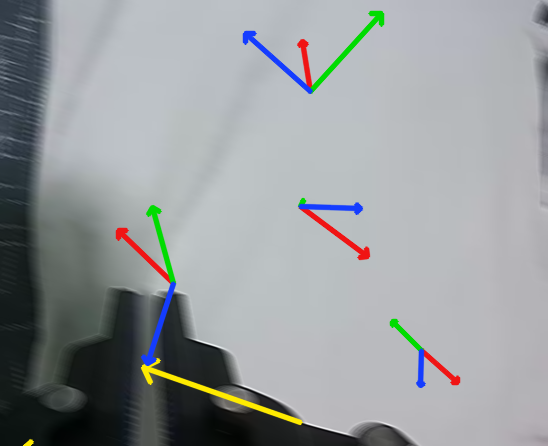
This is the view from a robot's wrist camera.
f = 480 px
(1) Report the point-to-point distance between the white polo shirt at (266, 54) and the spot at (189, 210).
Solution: roughly 7.0 centimeters
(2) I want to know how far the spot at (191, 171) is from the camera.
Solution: The spot at (191, 171) sits about 14.4 centimeters away.
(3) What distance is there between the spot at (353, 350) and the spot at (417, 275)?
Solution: That's roughly 5.9 centimeters.
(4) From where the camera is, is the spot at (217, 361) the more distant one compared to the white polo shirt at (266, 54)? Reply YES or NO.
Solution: NO.
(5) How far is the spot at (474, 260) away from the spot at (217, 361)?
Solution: 22.6 centimeters or so.
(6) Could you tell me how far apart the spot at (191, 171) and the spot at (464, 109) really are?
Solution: The distance is about 20.6 centimeters.
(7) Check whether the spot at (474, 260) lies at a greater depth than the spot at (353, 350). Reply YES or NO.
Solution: YES.
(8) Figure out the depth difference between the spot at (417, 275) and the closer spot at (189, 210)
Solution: Estimated 8.4 centimeters.
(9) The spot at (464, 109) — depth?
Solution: Somewhere near 27.7 centimeters.
